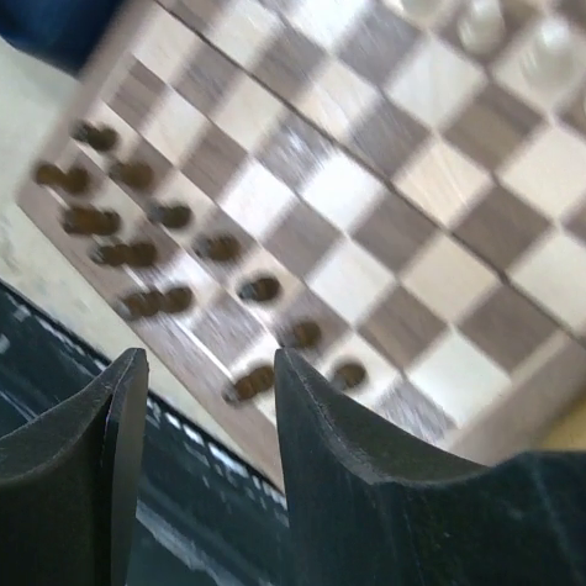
Seen from the wrist camera, the board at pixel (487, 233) is offset from the fingertips by 11.4cm right.
To be level with the board, the gripper must still advance 8.0cm.
The dark pawn at pixel (99, 136) lies to the gripper's left.
In the gripper's forward direction, the gap from the tips to the dark pawn at pixel (99, 136) measures 16.8cm.
